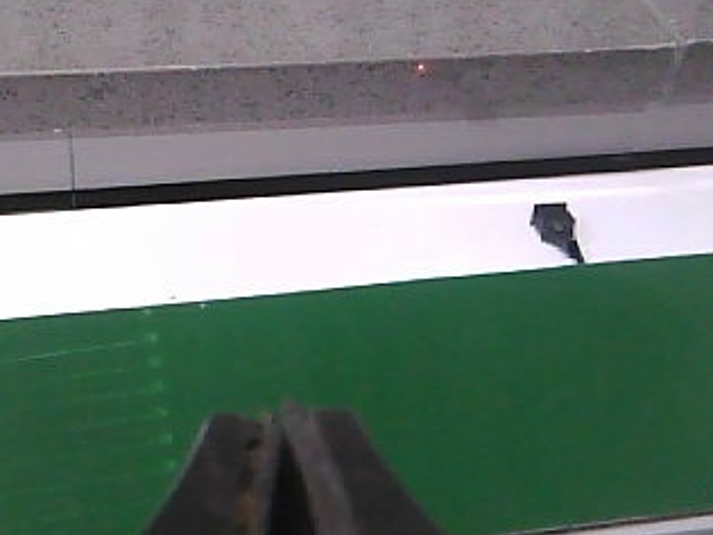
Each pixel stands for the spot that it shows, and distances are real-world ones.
The direct distance between the spot at pixel (490, 125) and the spot at pixel (102, 57) works out to 24.6 cm.
The image puts the spot at pixel (467, 57) at a depth of 65.9 cm.
The spot at pixel (467, 57) and the spot at pixel (41, 429) sit about 34.9 cm from each other.
In camera coordinates, the spot at pixel (490, 125) has a depth of 70.7 cm.
From where the picture was taken, the spot at pixel (16, 189) is about 66.2 cm away.
The distance from the camera to the spot at pixel (102, 57) comes out to 62.4 cm.
The nearer to the camera, of the spot at pixel (10, 307) and the spot at pixel (41, 429), is the spot at pixel (41, 429).
The 3D distance between the spot at pixel (637, 477) and the spot at pixel (16, 189) comes to 40.6 cm.
